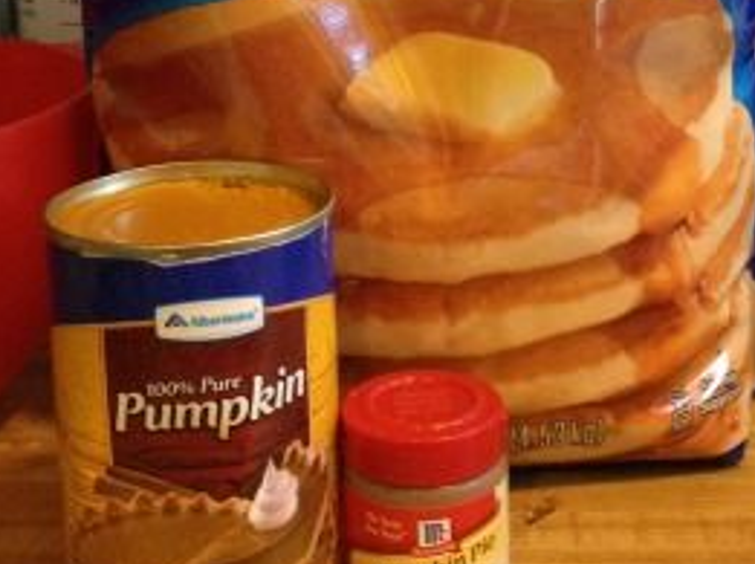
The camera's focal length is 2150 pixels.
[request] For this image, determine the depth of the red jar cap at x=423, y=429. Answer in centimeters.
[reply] The red jar cap at x=423, y=429 sits about 58.5 centimeters away.
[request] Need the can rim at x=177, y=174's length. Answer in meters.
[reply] 0.080 meters.
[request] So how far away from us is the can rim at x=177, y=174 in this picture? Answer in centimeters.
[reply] Somewhere near 61.5 centimeters.
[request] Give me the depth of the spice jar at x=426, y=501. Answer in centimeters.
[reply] Its depth is about 57.9 centimeters.
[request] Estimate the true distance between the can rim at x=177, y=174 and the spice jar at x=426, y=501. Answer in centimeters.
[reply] That's roughly 11.7 centimeters.
